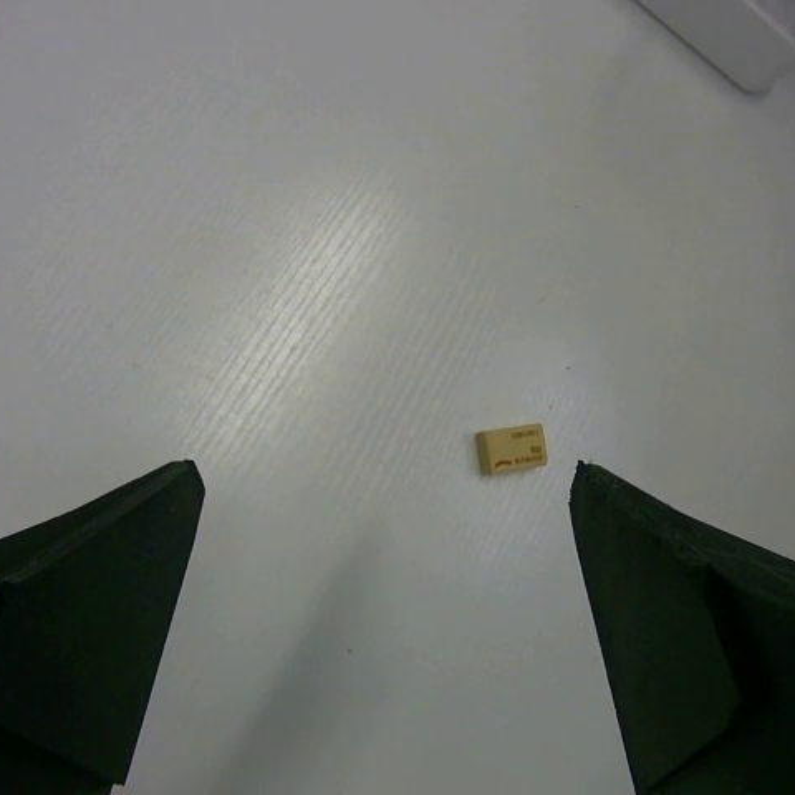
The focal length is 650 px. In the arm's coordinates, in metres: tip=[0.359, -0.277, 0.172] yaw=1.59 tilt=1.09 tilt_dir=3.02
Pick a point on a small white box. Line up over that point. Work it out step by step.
Small white box: at (754, 40)
Where the gripper would land: (301, 505)
Error right in the image: about 0.260 m
Error up in the image: about 0.277 m
Image right, in the arm's axes = (cos(yaw), sin(yaw)) = (cos(1.59), sin(1.59)) = (-0.019, 1.000)
Image up, in the arm's axes = (-sin(yaw), cos(yaw)) = (-1.000, -0.019)
Move = error right * image right + error up * image up = 0.260 * (-0.019, 1.000) + 0.277 * (-1.000, -0.019) = (-0.282, 0.255) m
Target = tip + move = (0.359, -0.277) + (-0.282, 0.255) = (0.077, -0.022) m
Length of the move = sqrt((-0.282)^2 + 0.255^2) = 0.380 m
Already lined up (within 0.02 m)? 0.380 >= 0.02, so no
